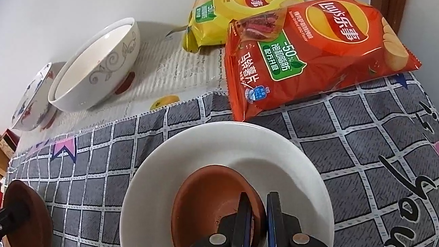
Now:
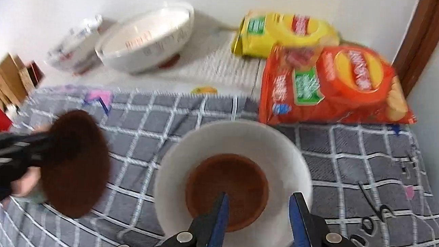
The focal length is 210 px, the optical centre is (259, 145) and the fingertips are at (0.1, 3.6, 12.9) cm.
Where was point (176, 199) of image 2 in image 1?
[162, 239]
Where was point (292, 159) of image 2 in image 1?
[286, 153]
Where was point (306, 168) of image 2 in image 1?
[308, 160]
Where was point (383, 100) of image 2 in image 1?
[379, 48]
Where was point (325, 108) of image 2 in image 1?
[312, 76]
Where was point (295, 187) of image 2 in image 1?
[301, 188]
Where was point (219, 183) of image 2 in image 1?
[206, 207]
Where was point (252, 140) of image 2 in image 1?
[231, 143]
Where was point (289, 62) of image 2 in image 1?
[250, 35]
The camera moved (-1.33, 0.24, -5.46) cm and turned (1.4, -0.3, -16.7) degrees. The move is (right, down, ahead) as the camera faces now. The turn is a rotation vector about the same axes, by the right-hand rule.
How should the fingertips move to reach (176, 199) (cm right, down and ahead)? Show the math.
Same point in image 1: (162, 239)
Lens distortion: too large to triangulate
Depth ≈ 15.9 cm
Right of the camera ≈ -6.8 cm
Down from the camera ≈ 4.5 cm
Offset = (right, down, depth) - fingertips = (-6.8, 4.5, 15.9) - (0.1, 3.6, 12.9) = (-6.9, 0.9, 3.0) cm
Would the fingertips close on that exact spot? no
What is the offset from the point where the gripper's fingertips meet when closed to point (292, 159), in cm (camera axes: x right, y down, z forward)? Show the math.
Same point in image 1: (286, 153)
Lens distortion: small
Corrected for the turn = (286, 153) rotated by (-1.4, 0.3, 16.7) degrees = (283, 166)
Parallax in x = 283 - 292 = -9 px, too small to triangulate
Depth ≈ 16.9 cm
Right of the camera = (x - centre x) · depth / focal length = (292 - 259) · 16.9 / 210 = 2.7 cm
Down from the camera = (y - centre y) · depth / focal length = (159 - 145) · 16.9 / 210 = 1.1 cm
Offset = (right, down, depth) - fingertips = (2.7, 1.1, 16.9) - (0.1, 3.6, 12.9) = (2.6, -2.5, 4.0) cm
Would the fingertips close on that exact spot? no
